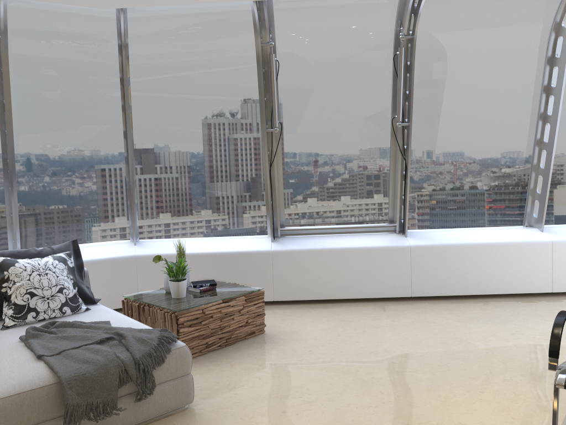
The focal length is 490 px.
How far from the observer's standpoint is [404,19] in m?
4.85

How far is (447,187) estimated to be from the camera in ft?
18.8

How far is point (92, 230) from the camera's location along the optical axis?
5.77m

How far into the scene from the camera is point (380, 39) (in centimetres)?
515

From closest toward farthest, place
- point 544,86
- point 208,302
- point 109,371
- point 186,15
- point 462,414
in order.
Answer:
point 109,371 < point 462,414 < point 208,302 < point 186,15 < point 544,86

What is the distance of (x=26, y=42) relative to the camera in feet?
15.7

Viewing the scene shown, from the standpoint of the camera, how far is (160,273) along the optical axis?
5.55m

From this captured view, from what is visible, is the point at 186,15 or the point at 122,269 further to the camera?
the point at 122,269

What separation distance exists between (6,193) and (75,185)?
0.68 m

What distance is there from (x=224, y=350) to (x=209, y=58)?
3.05m

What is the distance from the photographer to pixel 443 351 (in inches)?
155

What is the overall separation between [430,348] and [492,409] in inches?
41.5

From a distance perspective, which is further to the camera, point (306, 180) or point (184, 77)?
point (306, 180)

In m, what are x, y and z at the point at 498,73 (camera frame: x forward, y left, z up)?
(5.27, -2.32, 1.49)

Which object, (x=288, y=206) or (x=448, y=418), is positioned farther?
(x=288, y=206)

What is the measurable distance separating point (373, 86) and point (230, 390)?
354 centimetres

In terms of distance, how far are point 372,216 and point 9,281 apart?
12.7ft

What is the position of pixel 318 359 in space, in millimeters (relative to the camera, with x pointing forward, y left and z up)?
(3864, -281, -1157)

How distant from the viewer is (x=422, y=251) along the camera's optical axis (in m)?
5.43

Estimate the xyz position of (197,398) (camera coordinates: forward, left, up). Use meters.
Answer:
(3.26, 0.57, -1.23)

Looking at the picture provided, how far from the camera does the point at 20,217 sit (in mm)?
5332

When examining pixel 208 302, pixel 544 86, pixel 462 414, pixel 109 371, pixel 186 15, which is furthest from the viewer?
pixel 544 86

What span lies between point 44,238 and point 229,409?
3527 millimetres
